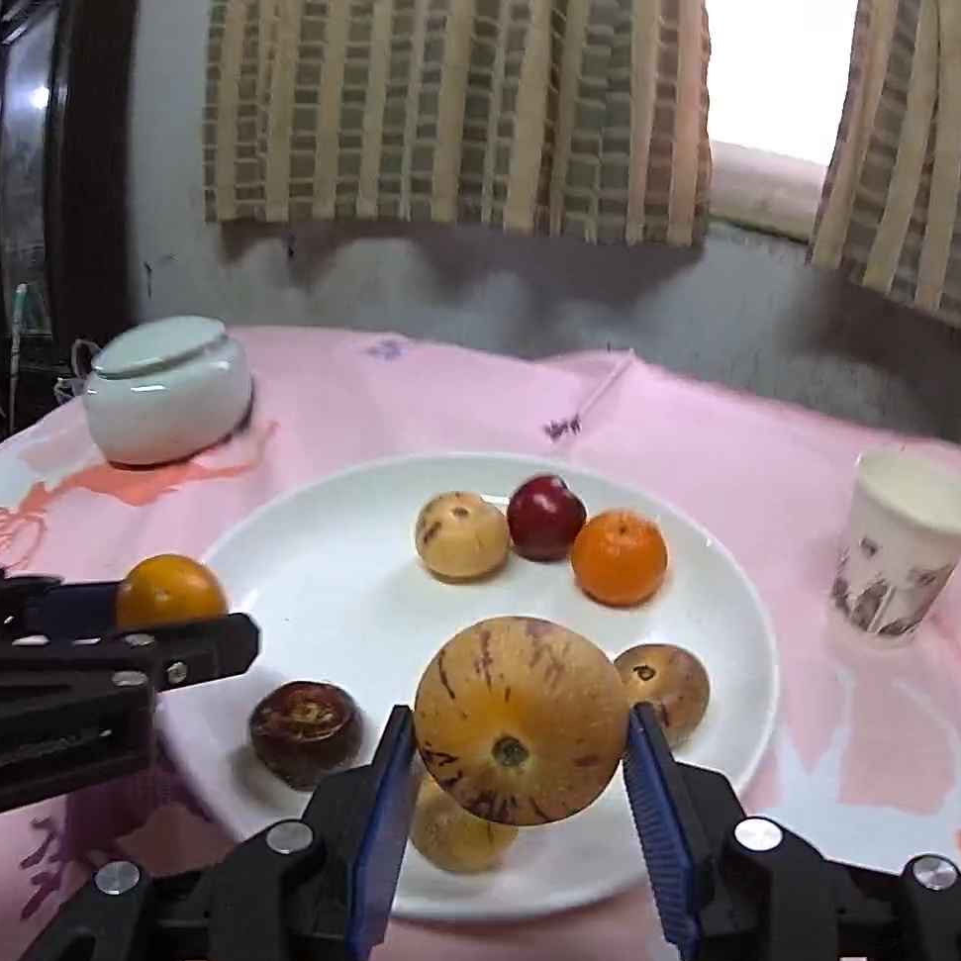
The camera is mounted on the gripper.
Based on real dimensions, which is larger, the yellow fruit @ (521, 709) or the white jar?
white jar
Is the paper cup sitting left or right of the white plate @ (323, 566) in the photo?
right
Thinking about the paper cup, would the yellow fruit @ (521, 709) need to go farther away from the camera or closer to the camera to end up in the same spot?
farther
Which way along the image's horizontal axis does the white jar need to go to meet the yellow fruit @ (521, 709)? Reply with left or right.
right
